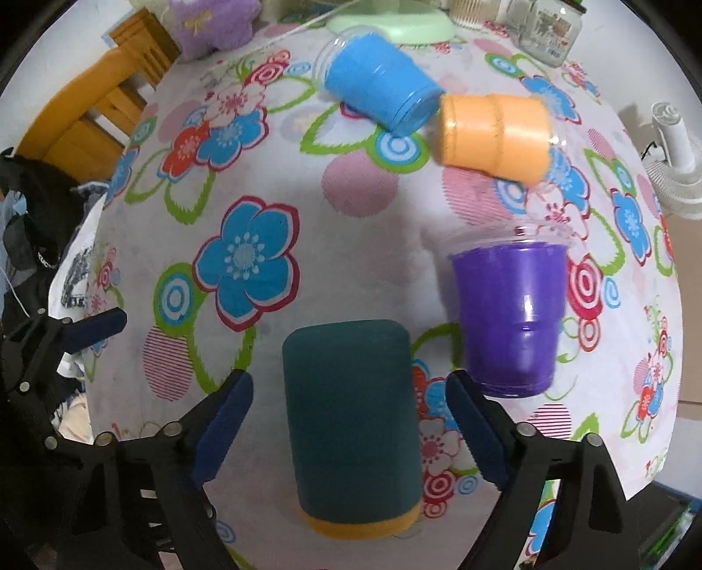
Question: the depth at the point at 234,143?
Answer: 7.7 inches

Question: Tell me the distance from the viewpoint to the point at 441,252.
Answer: 6.6 inches

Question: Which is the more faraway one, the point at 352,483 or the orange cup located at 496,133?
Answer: The orange cup located at 496,133

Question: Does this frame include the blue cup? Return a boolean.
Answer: True

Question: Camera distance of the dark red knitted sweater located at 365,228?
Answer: No dark red knitted sweater in this image

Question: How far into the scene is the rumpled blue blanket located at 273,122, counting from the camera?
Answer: Rumpled blue blanket not visible

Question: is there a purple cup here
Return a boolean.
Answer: True

